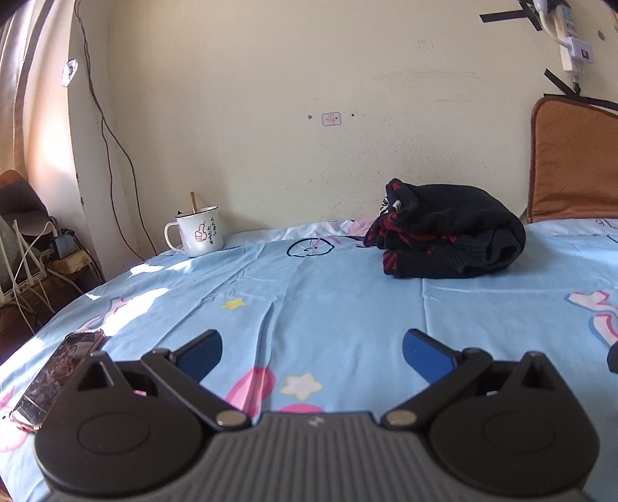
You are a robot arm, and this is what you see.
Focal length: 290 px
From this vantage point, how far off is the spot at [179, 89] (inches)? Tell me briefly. It's about 20 inches away.
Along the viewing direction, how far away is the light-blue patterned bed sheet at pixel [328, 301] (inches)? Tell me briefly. About 12 inches.
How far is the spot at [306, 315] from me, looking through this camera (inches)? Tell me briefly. Around 11 inches.
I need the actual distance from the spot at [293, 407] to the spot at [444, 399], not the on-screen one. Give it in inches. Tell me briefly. Best guess: 5 inches.
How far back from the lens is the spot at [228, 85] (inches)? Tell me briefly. Somewhere near 19 inches.
